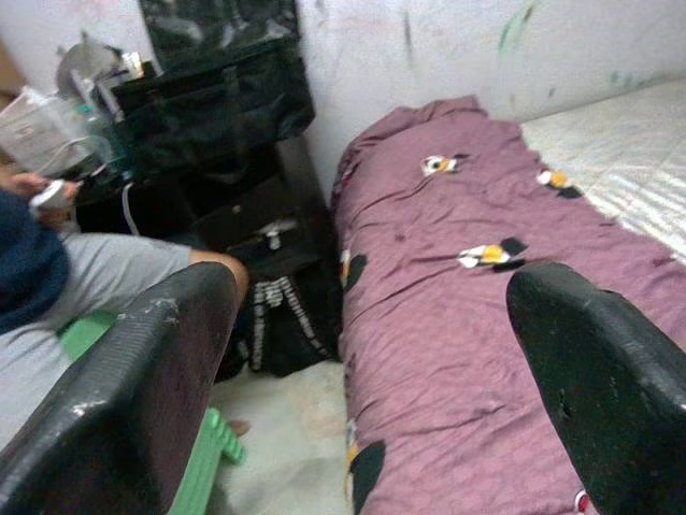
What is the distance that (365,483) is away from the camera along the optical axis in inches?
19.64

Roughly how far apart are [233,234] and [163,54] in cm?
57.7

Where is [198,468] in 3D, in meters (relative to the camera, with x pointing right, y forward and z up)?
(-0.283, 0.853, -0.413)

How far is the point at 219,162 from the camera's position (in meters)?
1.024

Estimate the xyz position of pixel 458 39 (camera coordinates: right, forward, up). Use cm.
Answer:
(33.2, 124.7, 62.7)

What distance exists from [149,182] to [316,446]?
2.449 ft

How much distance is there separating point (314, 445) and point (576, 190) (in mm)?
796

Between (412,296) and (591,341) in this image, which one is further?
(412,296)

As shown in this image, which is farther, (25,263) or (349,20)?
(349,20)

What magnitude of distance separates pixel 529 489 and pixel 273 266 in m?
0.858

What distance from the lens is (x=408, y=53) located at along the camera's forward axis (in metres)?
1.268

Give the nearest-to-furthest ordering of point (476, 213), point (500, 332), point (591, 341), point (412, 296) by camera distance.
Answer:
point (591, 341), point (500, 332), point (412, 296), point (476, 213)

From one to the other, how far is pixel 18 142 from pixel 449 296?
119.5 cm

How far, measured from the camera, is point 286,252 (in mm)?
1186

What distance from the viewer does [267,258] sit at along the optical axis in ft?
3.884

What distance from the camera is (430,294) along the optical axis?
0.733 metres

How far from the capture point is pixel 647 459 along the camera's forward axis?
0.190ft

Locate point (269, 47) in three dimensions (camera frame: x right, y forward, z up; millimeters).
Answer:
(-158, 935, 450)

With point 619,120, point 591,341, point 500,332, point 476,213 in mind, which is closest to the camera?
point 591,341

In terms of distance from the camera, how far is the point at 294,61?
100.9cm

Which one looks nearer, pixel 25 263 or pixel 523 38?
pixel 25 263

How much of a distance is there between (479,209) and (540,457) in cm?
56.1

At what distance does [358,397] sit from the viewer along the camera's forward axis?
2.067 feet
